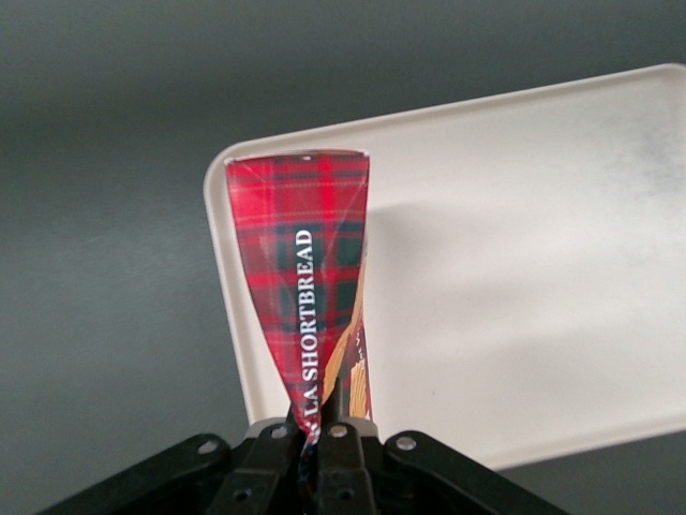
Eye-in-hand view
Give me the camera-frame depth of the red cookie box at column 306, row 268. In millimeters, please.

About 120 mm from the camera.

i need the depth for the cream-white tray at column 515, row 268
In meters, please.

Looks like 0.302 m.

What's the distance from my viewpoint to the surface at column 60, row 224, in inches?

That's 11.7 in.

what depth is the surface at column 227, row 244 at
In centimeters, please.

Its depth is about 29.8 cm.

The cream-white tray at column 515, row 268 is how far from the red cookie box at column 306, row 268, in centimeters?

It's about 22.7 cm.

